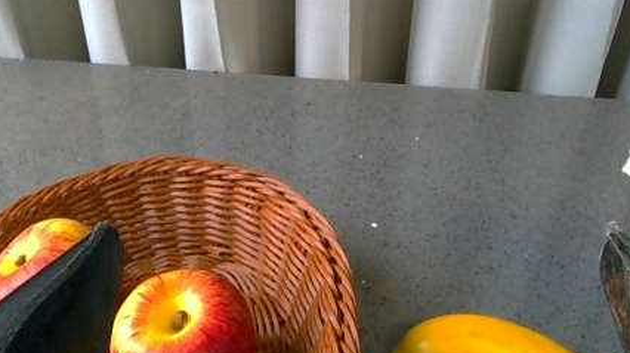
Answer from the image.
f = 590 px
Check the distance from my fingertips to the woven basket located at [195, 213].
32.6 cm.
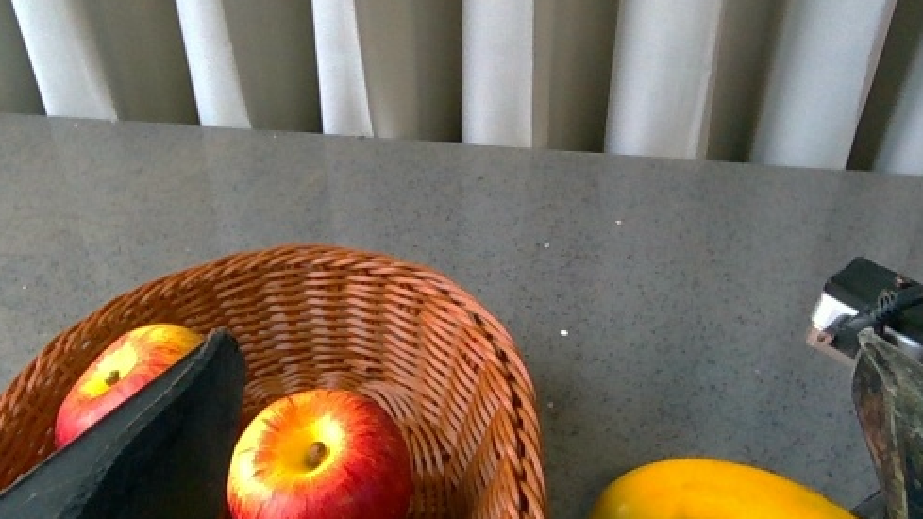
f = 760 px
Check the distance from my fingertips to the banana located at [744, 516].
27.2 cm.
